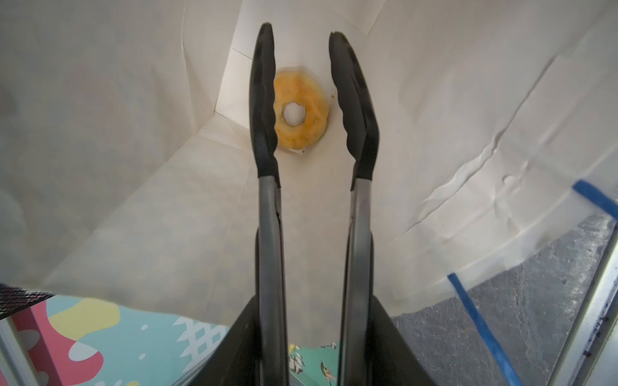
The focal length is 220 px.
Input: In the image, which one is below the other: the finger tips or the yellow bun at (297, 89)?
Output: the finger tips
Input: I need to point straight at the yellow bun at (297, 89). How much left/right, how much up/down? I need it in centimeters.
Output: left: 1.8 and up: 6.7
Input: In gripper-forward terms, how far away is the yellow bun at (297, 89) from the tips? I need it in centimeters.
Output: 25.9
